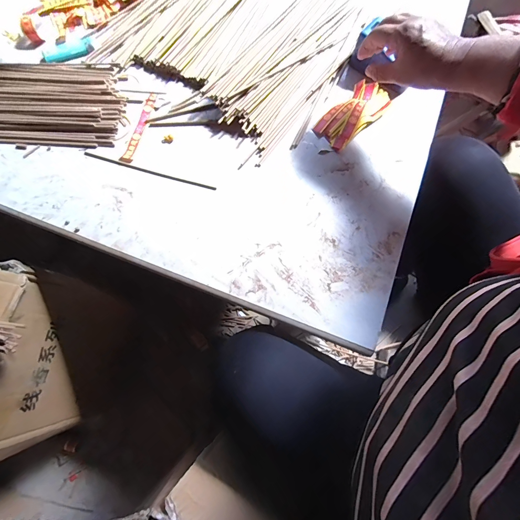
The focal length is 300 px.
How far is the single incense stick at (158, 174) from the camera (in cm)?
42.1
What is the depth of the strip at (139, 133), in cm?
44.6
